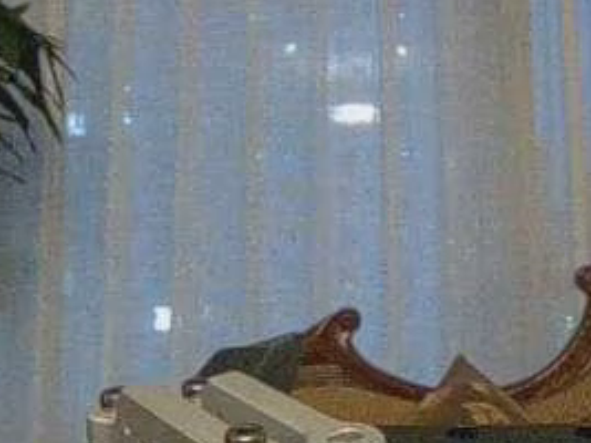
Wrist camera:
[request] How far off is point 563,71 from whoever took this picture?
[reply] 2.60 m
[request] Where along the depth axis is point 328,14, counting from the camera?
[reply] 2.65 m
[request] In terms of depth, which comes first from the camera: point 355,145 or point 585,351?
[reply] point 585,351
[request] distance from camera to point 140,145?
[reply] 2.65 m
